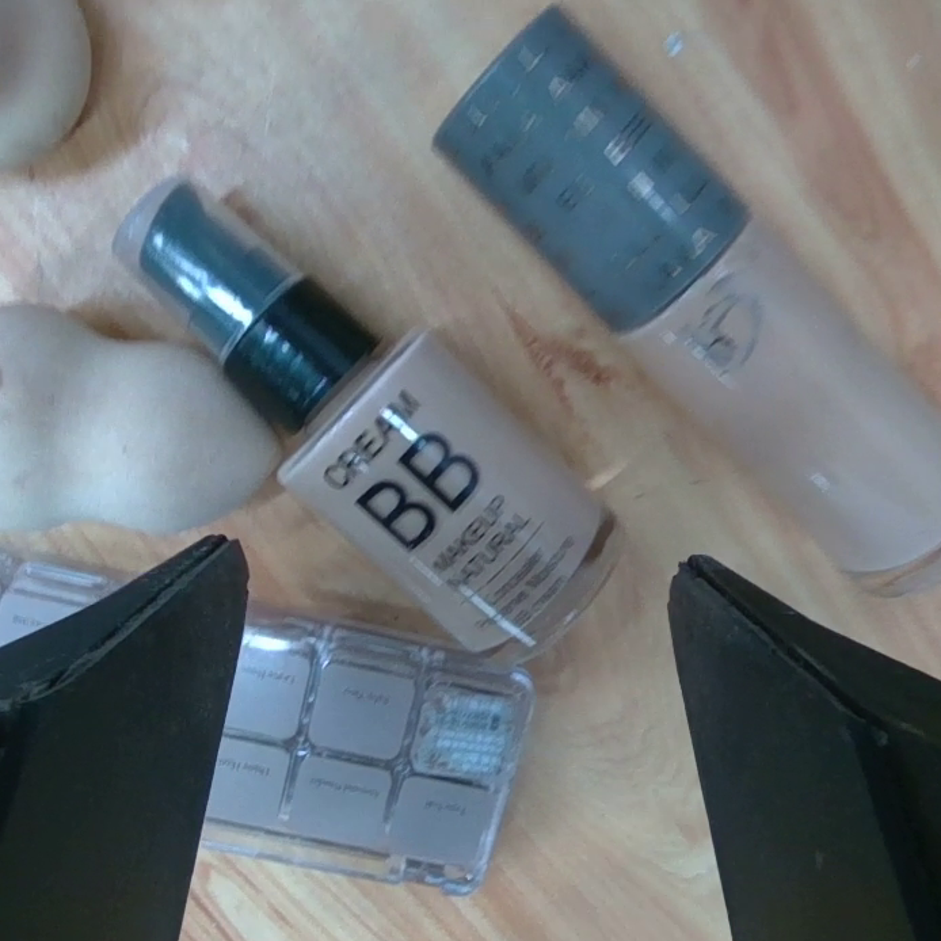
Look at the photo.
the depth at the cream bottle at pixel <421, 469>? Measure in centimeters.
13.8 cm
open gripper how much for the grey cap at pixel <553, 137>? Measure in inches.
1.1 in
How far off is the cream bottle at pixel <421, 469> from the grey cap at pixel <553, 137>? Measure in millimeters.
54 mm
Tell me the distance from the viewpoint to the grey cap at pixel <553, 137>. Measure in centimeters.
13.2 cm
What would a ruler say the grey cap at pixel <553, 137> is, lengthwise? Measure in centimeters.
4.5 cm
